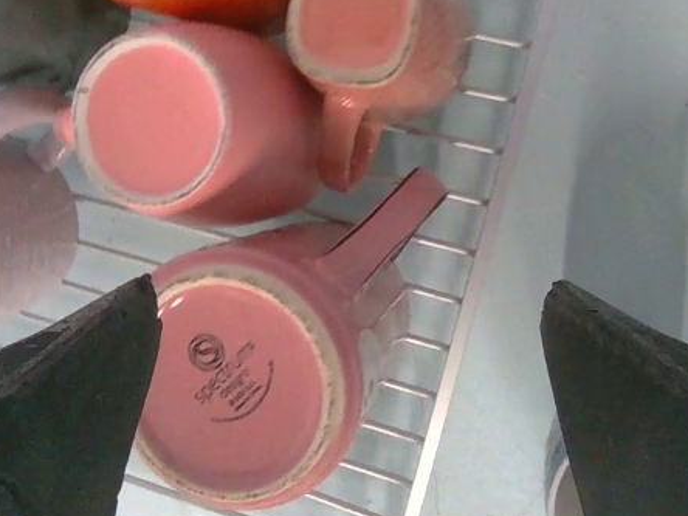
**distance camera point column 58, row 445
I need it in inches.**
4.0 in

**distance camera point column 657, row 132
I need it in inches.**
12.4 in

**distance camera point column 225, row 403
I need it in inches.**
8.5 in

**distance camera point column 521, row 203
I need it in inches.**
13.2 in

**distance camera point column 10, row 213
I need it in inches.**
11.4 in

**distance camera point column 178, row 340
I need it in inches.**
8.5 in

